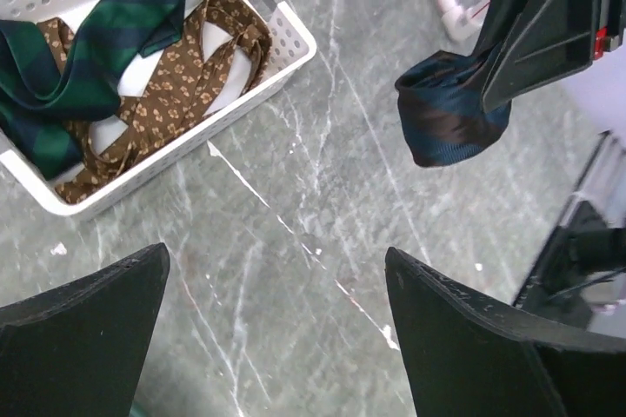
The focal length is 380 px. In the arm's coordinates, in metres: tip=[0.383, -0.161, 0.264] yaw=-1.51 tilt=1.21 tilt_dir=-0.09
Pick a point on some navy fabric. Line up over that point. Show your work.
Navy fabric: at (449, 129)
Where the gripper would land: (197, 295)
Error right in the image ~ 0.127 m
Error up in the image ~ 0.095 m
Image right, in the arm's axes = (cos(yaw), sin(yaw)) = (cos(-1.51), sin(-1.51)) = (0.061, -0.998)
Image up, in the arm's axes = (-sin(yaw), cos(yaw)) = (0.998, 0.061)
Move = error right * image right + error up * image up = 0.127 * (0.061, -0.998) + 0.095 * (0.998, 0.061) = (0.103, -0.121) m
New position = tip + move = (0.383, -0.161) + (0.103, -0.121) = (0.486, -0.282) m
Length of the move = sqrt(0.103**2 + (-0.121)**2) = 0.159 m
Lined up to begin with (within 0.02 m)? 0.159 >= 0.02, so no
